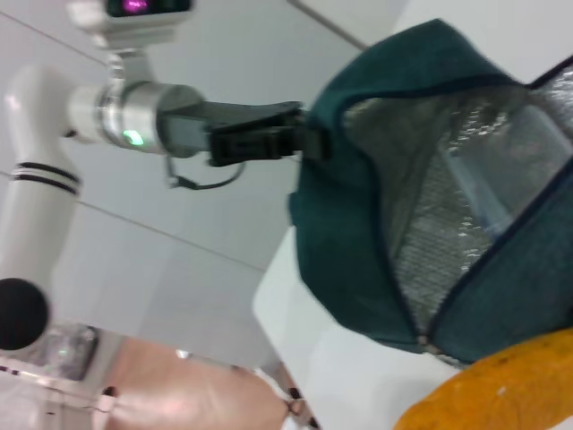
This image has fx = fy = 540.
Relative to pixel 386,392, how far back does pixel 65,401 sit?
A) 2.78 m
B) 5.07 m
A
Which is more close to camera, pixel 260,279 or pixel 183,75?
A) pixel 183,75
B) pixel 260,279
A
